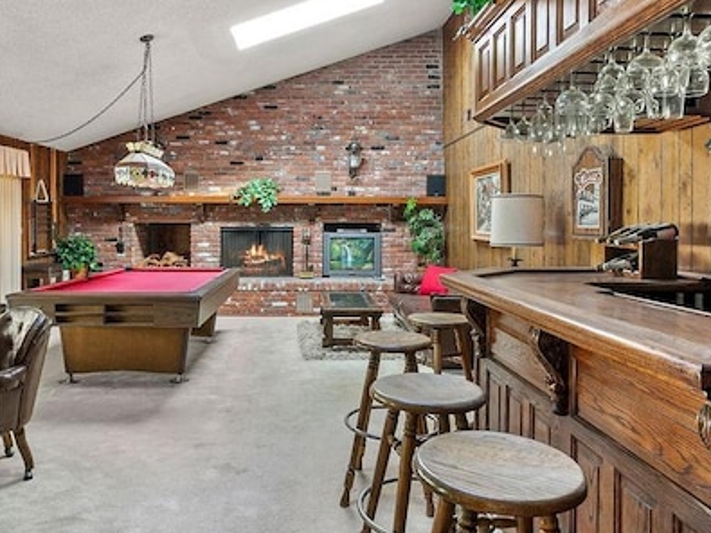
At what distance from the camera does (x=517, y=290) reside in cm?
189

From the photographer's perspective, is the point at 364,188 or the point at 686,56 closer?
the point at 686,56

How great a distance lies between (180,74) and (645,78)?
16.8ft

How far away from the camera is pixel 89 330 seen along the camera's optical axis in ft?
14.2

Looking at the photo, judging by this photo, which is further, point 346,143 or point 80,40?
point 346,143

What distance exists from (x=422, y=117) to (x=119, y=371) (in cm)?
514

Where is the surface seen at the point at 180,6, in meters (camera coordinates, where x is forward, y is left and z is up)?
(4.05, 1.31, 1.94)

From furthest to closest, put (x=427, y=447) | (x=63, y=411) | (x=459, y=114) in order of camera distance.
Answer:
(x=459, y=114) > (x=63, y=411) > (x=427, y=447)

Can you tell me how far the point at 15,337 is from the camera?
2777mm

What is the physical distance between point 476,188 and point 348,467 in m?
4.25

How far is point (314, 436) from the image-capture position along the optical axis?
3.36 m

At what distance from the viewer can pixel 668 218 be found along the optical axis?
2.58 metres

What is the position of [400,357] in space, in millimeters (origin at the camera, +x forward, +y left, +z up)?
(5526, -412, -848)

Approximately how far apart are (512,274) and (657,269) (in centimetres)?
57

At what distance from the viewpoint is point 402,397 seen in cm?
192

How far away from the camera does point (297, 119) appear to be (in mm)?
7615

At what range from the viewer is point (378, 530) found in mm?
1806

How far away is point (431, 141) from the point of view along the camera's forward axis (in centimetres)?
777

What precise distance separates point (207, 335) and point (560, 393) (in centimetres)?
469

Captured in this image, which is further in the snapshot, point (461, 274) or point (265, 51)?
point (265, 51)

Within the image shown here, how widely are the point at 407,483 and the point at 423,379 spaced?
1.38 ft

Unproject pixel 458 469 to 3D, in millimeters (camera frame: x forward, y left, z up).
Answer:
(1328, -225, -448)

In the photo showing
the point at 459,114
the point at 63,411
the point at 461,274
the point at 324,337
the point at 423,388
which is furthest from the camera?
the point at 459,114
